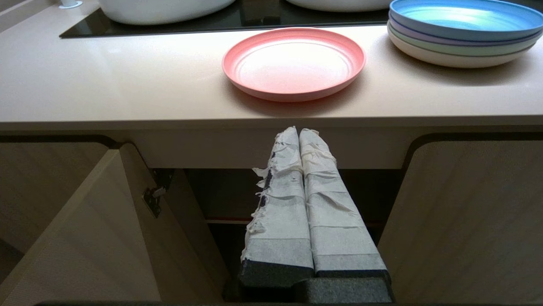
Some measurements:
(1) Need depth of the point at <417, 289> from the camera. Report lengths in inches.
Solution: Looks like 27.1 in.
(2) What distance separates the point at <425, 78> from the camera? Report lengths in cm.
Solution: About 39.2 cm.
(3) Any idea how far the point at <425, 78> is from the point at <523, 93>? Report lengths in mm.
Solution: I get 116 mm.
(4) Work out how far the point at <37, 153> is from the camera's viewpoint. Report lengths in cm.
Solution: The depth is 41.7 cm.
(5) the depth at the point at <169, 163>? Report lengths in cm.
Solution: 43.3 cm, roughly.
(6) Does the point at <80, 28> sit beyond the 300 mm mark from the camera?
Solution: Yes
